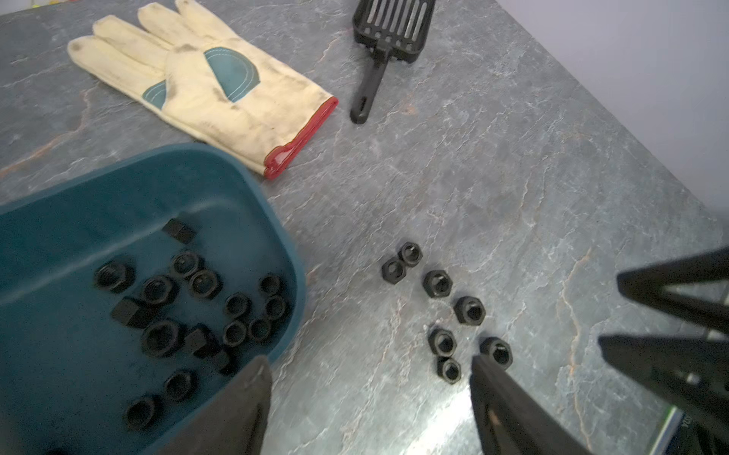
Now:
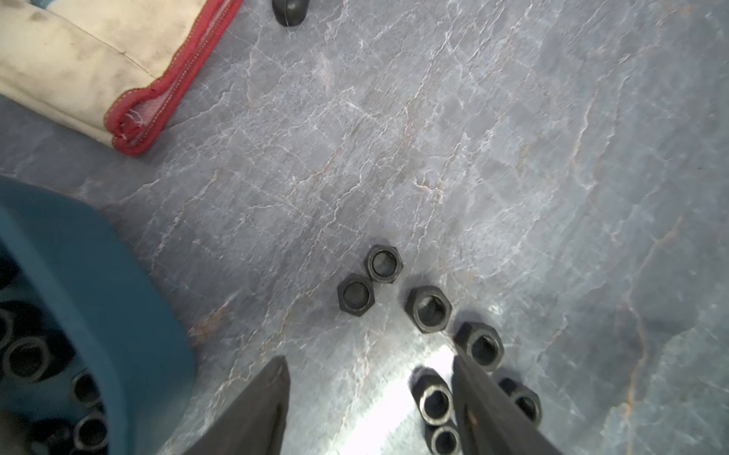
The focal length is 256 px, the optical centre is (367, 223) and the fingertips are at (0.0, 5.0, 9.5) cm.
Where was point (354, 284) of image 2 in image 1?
[394, 263]
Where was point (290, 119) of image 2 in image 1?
[356, 170]
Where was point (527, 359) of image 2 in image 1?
[501, 327]
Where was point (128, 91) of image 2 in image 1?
[277, 146]
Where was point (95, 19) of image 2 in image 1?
[259, 111]
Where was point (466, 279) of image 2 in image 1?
[460, 271]
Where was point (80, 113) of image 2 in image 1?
[249, 155]
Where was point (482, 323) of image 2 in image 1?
[472, 296]
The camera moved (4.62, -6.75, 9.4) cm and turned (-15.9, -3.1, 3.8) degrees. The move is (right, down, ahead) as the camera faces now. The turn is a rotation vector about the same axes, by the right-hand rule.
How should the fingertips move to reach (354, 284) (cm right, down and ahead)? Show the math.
Match in image 1: (394, 263)
Lens distortion: small
With the camera's turn undone = (394, 263) rotated by (15.9, 3.1, -3.8) degrees = (408, 189)
Parallax in y = 189 - 284 = -95 px
Pixels from centre = 189 - 223 = -34 px
Depth = (focal length * move down - pixels from centre * move ahead) / parallax = (256 * (-6.75) - (-34) * 9.4) / (-95) = (-1728 - (-319.6)) / (-95) = -1408.4 / (-95) = 14.8 cm
Right of the camera: about -0.7 cm
Down from the camera: about 3.3 cm
Offset = (right, down, depth) - fingertips = (-0.7, 3.3, 14.8) - (0.0, 5.0, 9.5) = (-0.7, -1.7, 5.3) cm
Between the fingers? no
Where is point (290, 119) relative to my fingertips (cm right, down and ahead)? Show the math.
Match in image 1: (356, 170)
Lens distortion: small
With the camera's turn undone = (356, 170) rotated by (15.9, 3.1, -3.8) degrees = (363, 90)
Parallax in x = 363 - 290 = 73 px
Pixels from centre = 363 - 367 = -4 px
Depth = (focal length * move right - pixels from centre * move ahead) / parallax = (256 * 4.62 - (-4) * 9.4) / 73 = (1182.72 - (-37.6)) / 73 = 1220.32 / 73 = 16.7 cm
Right of the camera: about -5.0 cm
Down from the camera: about -6.4 cm
Offset = (right, down, depth) - fingertips = (-5.0, -6.4, 16.7) - (0.0, 5.0, 9.5) = (-5.0, -11.4, 7.2) cm
Between the fingers? no
